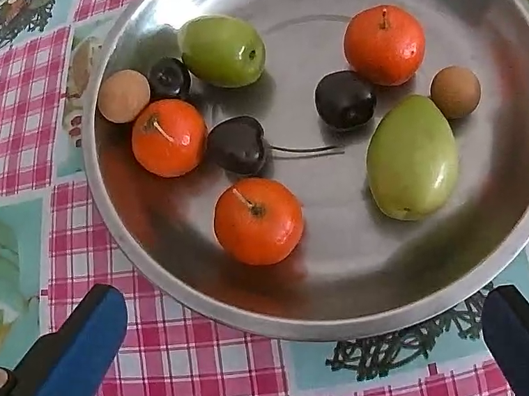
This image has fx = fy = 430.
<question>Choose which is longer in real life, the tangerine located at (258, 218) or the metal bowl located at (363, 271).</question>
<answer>the metal bowl</answer>
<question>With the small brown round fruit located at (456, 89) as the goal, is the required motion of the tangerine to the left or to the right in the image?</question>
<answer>right</answer>
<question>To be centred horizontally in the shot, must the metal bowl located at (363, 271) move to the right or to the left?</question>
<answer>left</answer>
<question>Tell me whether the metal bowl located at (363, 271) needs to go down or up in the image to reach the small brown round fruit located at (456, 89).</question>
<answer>up</answer>
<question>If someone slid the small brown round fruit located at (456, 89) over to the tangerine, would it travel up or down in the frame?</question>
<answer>down</answer>
